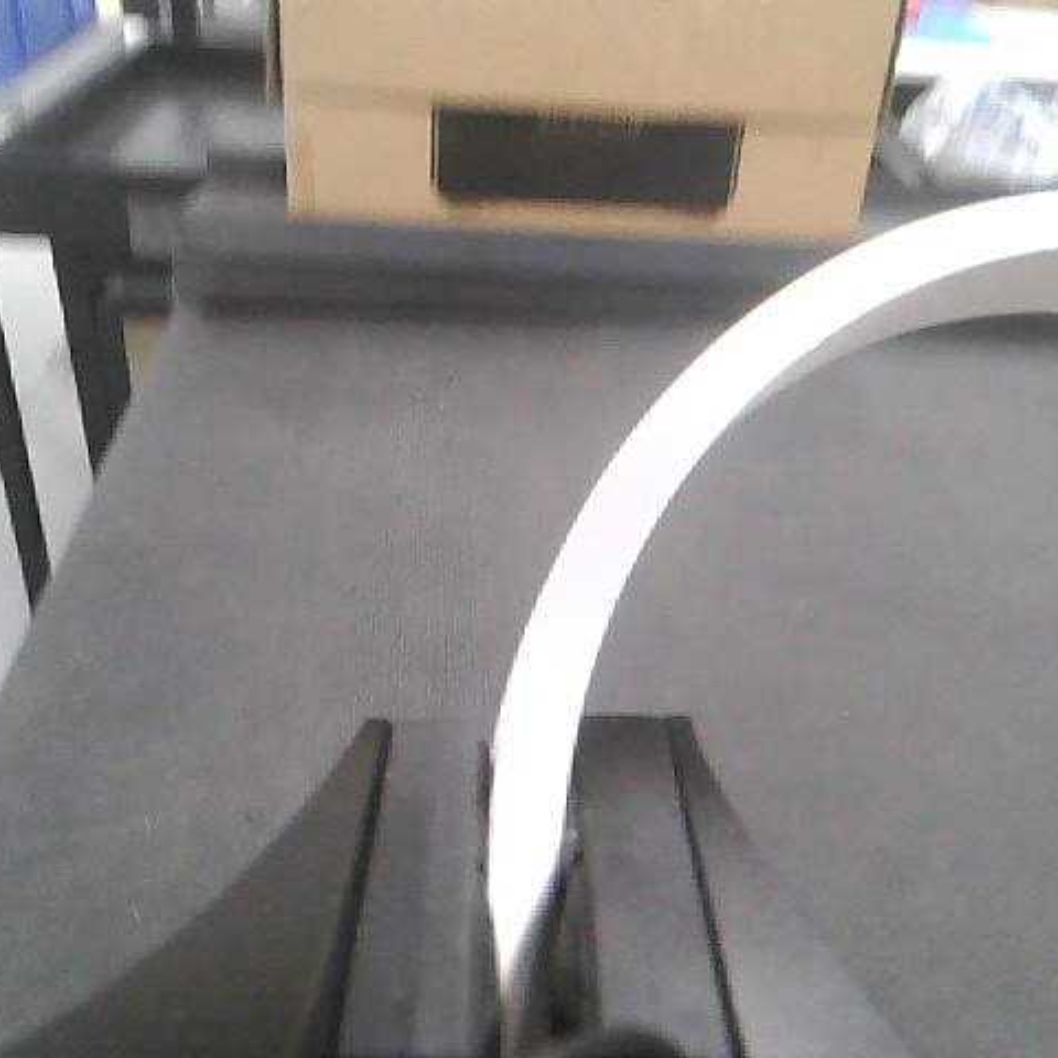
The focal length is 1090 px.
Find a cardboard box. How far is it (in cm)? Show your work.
Position in the image: (715, 120)
Edges: (287, 119), (876, 119)
Size in the image = 876 - 287 = 589 px
Physical size ≈ 46.3 cm
Depth = focal length * physical size / size in the image = 1090 * 46.3 / 589 = 85.7 cm
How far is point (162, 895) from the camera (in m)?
0.454
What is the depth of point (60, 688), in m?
0.551
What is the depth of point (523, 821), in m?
0.097
